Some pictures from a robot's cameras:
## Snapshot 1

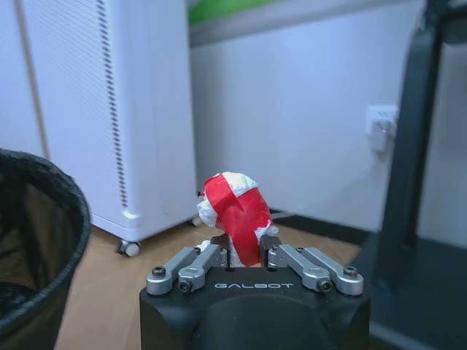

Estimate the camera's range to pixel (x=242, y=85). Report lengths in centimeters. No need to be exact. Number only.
106

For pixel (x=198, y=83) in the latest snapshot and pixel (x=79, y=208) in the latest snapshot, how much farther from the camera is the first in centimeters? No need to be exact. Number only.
89

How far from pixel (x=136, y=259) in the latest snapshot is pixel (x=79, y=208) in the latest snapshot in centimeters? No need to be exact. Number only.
62

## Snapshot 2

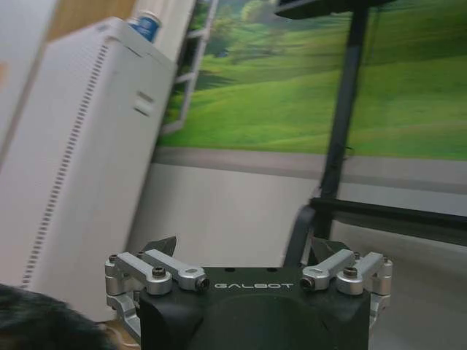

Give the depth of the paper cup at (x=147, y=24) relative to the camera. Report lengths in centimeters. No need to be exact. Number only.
104

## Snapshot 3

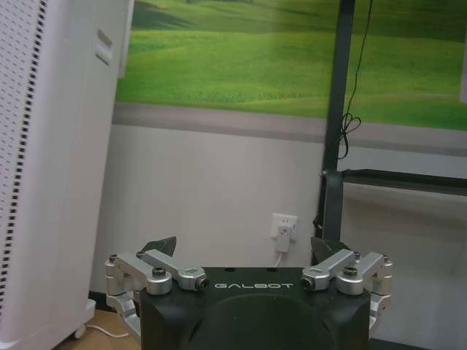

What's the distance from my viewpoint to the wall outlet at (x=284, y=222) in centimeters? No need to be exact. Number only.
96

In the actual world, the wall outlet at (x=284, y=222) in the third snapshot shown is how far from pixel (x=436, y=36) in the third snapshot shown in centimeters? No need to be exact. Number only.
80

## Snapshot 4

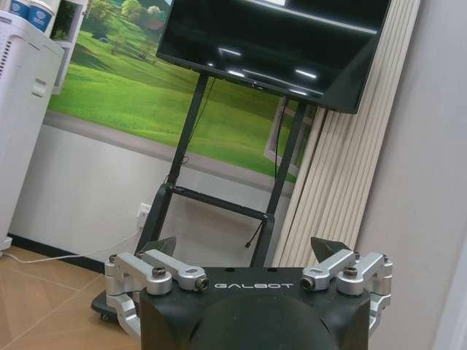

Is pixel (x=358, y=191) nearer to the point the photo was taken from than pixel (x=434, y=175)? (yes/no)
no

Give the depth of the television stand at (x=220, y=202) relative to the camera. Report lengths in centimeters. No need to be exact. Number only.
131

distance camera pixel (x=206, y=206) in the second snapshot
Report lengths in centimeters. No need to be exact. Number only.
113

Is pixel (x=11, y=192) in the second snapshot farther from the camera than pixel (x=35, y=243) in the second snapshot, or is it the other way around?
pixel (x=11, y=192) in the second snapshot

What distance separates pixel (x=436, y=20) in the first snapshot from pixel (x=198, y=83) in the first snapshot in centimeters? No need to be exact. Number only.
87

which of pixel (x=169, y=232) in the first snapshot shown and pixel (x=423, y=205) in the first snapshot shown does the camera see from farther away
pixel (x=169, y=232) in the first snapshot shown

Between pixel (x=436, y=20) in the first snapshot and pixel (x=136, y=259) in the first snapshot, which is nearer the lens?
pixel (x=436, y=20) in the first snapshot

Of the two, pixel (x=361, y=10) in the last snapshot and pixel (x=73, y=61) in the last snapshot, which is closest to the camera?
pixel (x=361, y=10) in the last snapshot

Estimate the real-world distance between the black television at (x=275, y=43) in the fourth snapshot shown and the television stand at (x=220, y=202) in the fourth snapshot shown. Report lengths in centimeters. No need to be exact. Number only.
77

